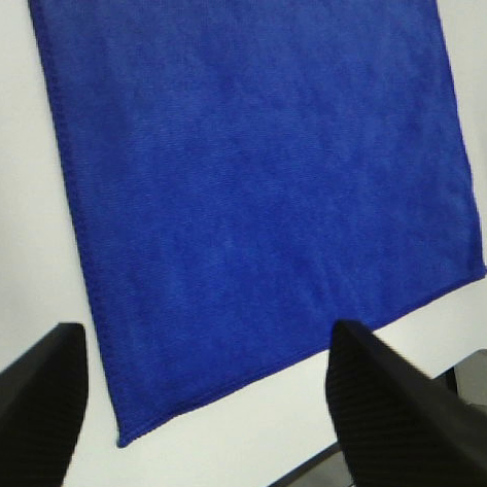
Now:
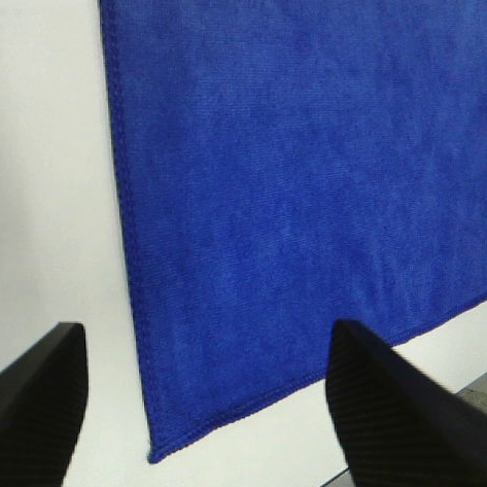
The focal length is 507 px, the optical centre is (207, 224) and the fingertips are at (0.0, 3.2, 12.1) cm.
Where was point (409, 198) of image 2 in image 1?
[346, 208]
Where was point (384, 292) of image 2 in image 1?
[331, 293]
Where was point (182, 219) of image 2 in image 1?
[131, 238]
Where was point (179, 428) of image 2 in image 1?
[143, 416]
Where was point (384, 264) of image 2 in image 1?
[328, 268]
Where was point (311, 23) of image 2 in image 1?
[232, 69]
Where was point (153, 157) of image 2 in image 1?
[100, 188]
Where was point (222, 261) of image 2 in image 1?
[170, 272]
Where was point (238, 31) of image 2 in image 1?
[166, 82]
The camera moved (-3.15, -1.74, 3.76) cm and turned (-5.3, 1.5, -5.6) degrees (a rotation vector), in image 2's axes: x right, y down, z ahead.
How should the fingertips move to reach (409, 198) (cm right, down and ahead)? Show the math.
Match in image 1: (346, 208)
Lens distortion: small
Corrected for the turn = (346, 208) rotated by (5.3, -1.5, 5.6) degrees = (336, 174)
Disparity in x = 336 - 409 = -73 px
Pixels from centre = 336 - 207 = 129 px
Depth = (focal length · move right - pixels from centre · move ahead) / disparity = (507 · (-3.15) - 129 · 3.76) / (-73) = (-1597.05 - 485.04) / (-73) = -2082.09 / (-73) = 28.5 cm
Right of the camera = (x - centre x) · depth / focal length = (409 - 207) · 28.5 / 507 = 11.4 cm
Down from the camera = (y - centre y) · depth / focal length = (198 - 224) · 28.5 / 507 = -1.5 cm
From the fingertips = (right, down, depth) - fingertips = (11.4, -1.5, 28.5) - (0.0, 3.2, 12.1) = (11.4, -4.7, 16.4) cm
Between the fingers? no
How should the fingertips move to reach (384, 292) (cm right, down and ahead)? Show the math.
Match in image 1: (331, 293)
Lens distortion: small
Corrected for the turn = (331, 293) rotated by (5.3, -1.5, 5.6) degrees = (311, 256)
Disparity in x = 311 - 384 = -73 px
Pixels from centre = 311 - 207 = 104 px
Depth = (focal length · move right - pixels from centre · move ahead) / disparity = (507 · (-3.15) - 104 · 3.76) / (-73) = (-1597.05 - 391.04) / (-73) = -1988.09 / (-73) = 27.2 cm
Right of the camera = (x - centre x) · depth / focal length = (384 - 207) · 27.2 / 507 = 9.5 cm
Down from the camera = (y - centre y) · depth / focal length = (292 - 224) · 27.2 / 507 = 3.6 cm
From the fingertips = (right, down, depth) - fingertips = (9.5, 3.6, 27.2) - (0.0, 3.2, 12.1) = (9.5, 0.4, 15.1) cm
Between the fingers? no
